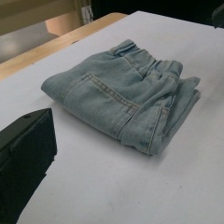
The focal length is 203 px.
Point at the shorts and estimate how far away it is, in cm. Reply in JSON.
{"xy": [122, 102], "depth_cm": 26.7}
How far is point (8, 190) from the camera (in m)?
0.060
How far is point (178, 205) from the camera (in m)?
0.210
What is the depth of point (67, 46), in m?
0.525
